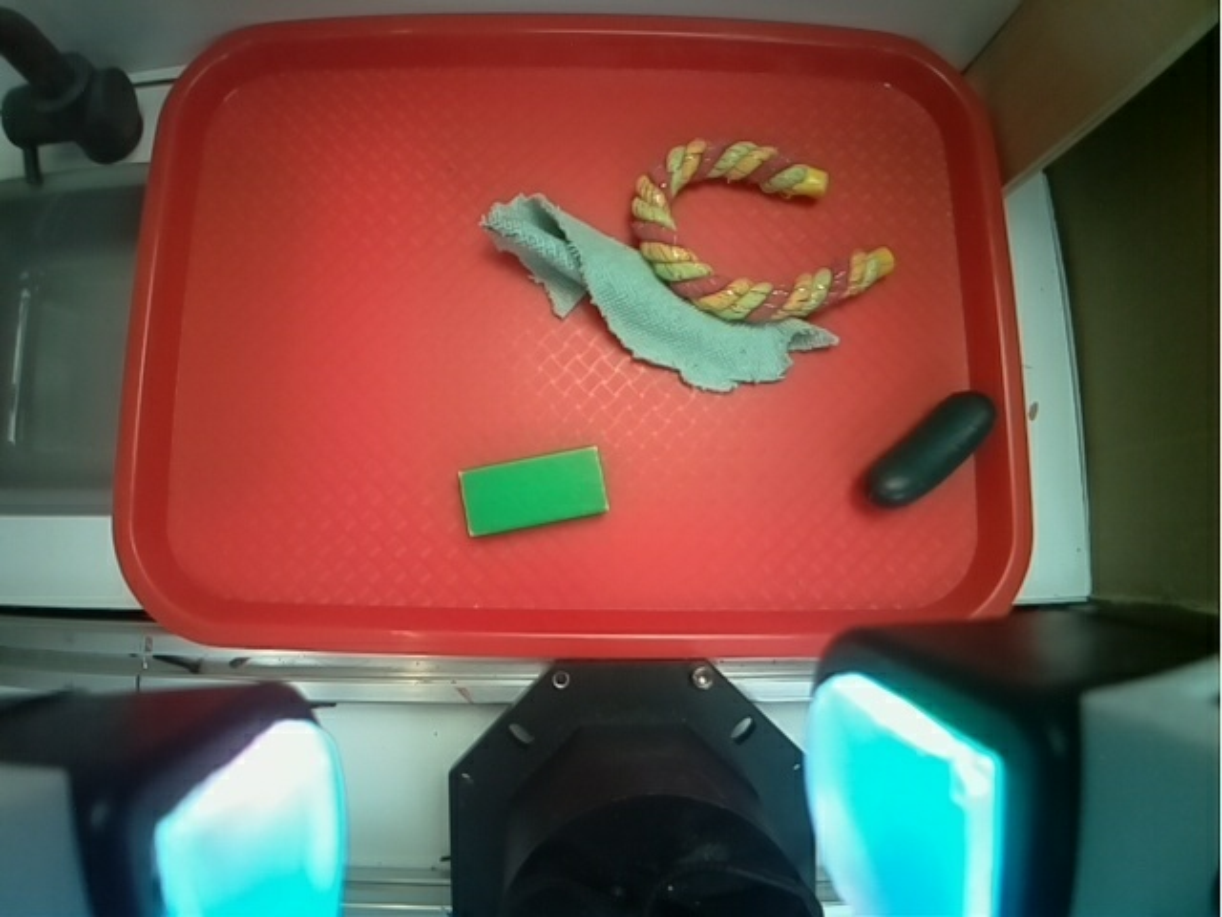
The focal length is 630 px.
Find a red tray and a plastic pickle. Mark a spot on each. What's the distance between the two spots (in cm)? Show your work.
Red tray: pixel (306, 287), depth ≈ 29.5 cm
Plastic pickle: pixel (930, 447), depth ≈ 28.0 cm
Offset in the image plane ≈ 29.9 cm
Depth offset = 29.5 − 28.0 = 1.5 cm
Total distance = √(offset in the image plane² + depth offset²) = √(29.9² + 1.5²) = 29.9 cm
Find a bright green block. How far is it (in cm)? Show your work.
Pixel: (533, 491)
Edges: (462, 505), (603, 479)
Apparent size = √((603 − 462)² + (505 − 479)²) = 143 px
Actual size ≈ 6.3 cm
Distance from the camera = focal length × actual size ÷ apparent size = 630 × 6.3 ÷ 143 = 27.8 cm
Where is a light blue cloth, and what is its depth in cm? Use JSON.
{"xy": [631, 287], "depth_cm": 28.3}
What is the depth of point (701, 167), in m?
0.297
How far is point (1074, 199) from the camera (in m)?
0.306
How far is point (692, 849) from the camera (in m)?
0.176
